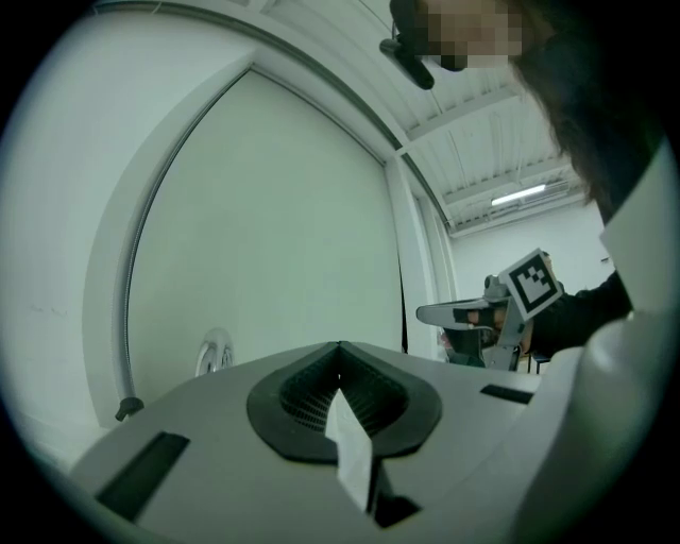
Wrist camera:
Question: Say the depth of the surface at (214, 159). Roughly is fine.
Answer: In this image, the depth of the surface at (214, 159) is roughly 42 cm.

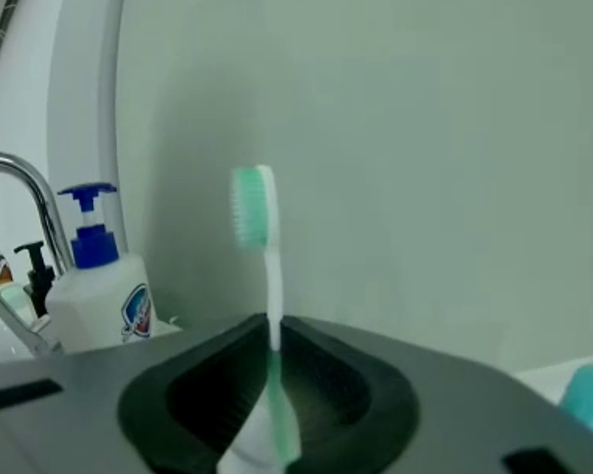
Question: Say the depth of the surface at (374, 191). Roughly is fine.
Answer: In this image, the depth of the surface at (374, 191) is roughly 31 cm.

